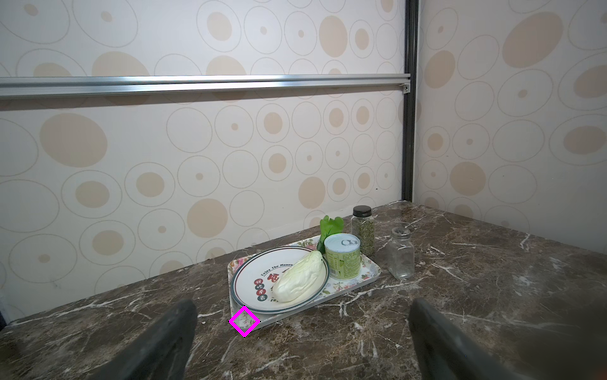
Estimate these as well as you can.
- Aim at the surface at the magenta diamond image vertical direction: down
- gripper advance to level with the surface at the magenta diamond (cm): 17
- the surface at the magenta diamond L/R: left
